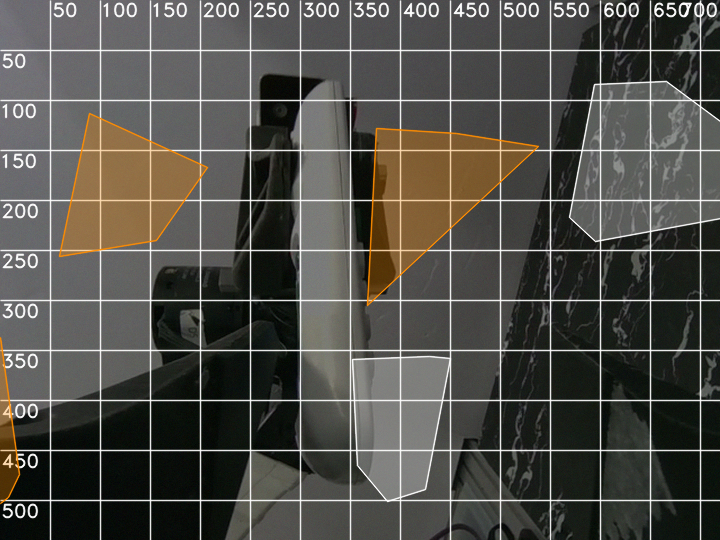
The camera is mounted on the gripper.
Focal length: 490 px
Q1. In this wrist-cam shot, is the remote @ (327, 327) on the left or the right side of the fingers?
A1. left

